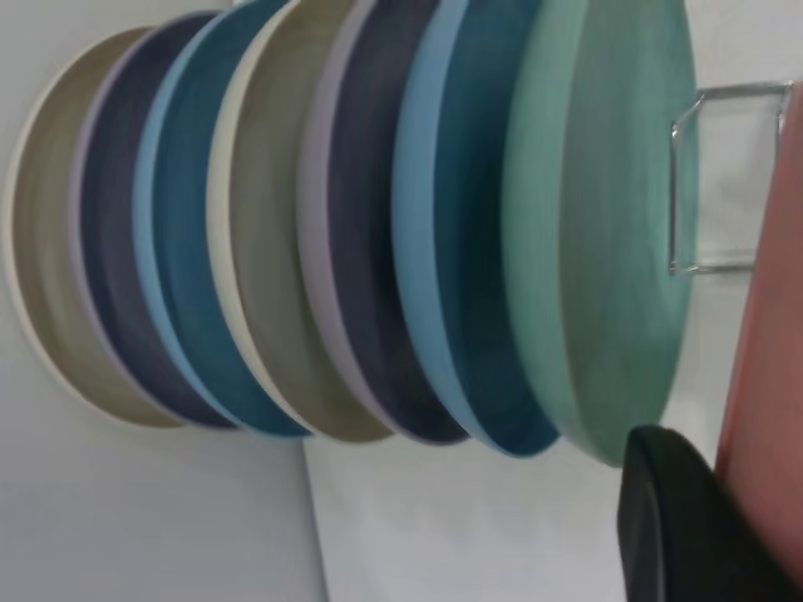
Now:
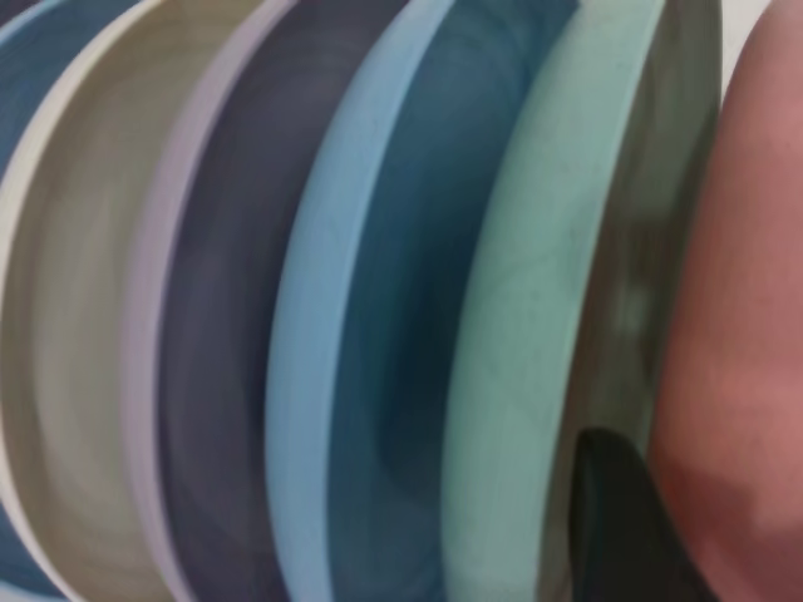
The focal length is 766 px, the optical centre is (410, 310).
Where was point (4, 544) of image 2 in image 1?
[230, 385]
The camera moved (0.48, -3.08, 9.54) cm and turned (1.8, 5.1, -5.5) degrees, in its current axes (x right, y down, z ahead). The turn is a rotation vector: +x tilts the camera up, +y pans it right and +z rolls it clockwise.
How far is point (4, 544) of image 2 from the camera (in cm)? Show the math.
In image 1: (230, 385)
Lens distortion: small
Without the rotation = (230, 385) rotated by (-1.8, -5.1, 5.5) degrees = (148, 390)
Parallax in y = 390 − 544 = -154 px
Pixels from centre = 390 − 310 = 80 px
Depth = (focal length × move down − pixels from centre × move ahead) / parallax = (766 × (-3.08) − 80 × 9.54) / (-154) = (-2359.28 − 763.2) / (-154) = -3122.48 / (-154) = 20.3 cm
